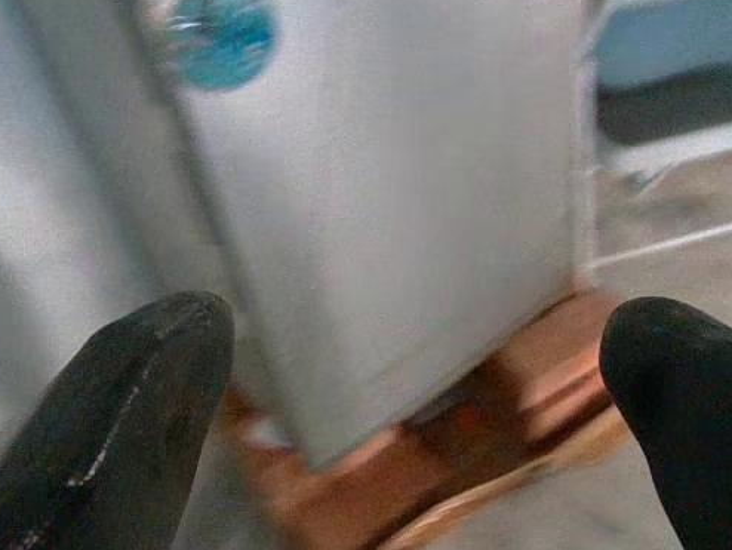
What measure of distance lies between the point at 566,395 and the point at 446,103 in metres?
0.496

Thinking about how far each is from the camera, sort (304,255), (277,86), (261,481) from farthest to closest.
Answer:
(261,481), (304,255), (277,86)

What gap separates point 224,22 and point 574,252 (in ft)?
2.089

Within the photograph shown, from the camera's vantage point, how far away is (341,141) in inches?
19.83

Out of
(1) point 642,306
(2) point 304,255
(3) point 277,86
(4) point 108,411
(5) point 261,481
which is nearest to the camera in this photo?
(4) point 108,411

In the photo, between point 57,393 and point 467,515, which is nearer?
point 57,393

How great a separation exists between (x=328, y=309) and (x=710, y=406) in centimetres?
51.7

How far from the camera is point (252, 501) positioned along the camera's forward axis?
3.026ft

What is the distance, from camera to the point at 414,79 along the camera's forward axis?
52.0 cm

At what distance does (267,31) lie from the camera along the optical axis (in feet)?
1.381

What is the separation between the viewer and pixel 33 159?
2.821 ft

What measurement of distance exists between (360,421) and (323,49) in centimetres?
43.0

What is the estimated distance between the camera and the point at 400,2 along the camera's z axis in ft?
1.564

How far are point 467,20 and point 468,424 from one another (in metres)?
0.631

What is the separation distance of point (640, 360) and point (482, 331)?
28.17 inches

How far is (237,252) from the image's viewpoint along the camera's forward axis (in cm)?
51.1

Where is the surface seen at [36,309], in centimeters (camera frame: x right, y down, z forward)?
(-51.1, 5.3, 94.8)

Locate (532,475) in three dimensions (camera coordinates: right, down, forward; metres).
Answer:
(0.243, 0.292, 0.866)

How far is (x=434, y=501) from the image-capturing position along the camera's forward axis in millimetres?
824

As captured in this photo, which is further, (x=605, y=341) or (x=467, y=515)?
(x=467, y=515)

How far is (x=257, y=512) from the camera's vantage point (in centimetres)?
90.9

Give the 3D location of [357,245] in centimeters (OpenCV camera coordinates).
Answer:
(-0.7, -2.8, 56.9)

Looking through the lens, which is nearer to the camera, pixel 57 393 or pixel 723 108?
pixel 57 393
